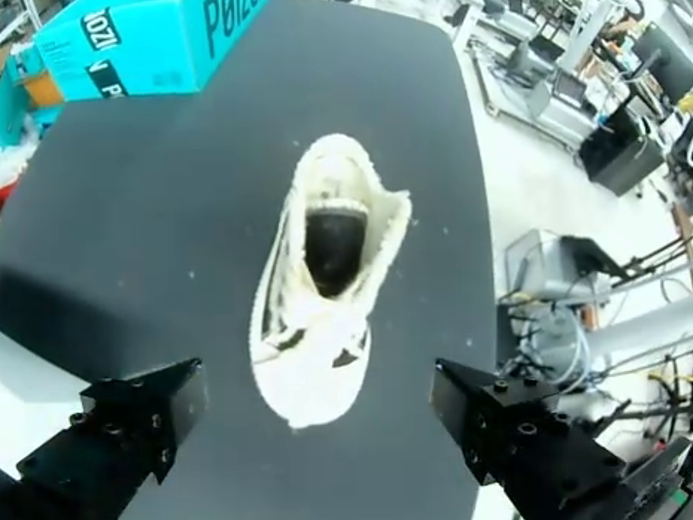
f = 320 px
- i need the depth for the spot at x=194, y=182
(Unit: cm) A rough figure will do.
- approx. 31 centimetres
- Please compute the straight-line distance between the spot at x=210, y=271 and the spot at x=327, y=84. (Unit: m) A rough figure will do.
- approx. 0.32 metres
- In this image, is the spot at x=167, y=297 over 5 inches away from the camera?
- yep
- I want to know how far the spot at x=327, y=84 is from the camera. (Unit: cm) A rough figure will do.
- approx. 41 centimetres
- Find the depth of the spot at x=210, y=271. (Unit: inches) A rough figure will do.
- approx. 11 inches
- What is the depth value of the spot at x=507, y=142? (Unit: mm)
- approx. 1621 millimetres
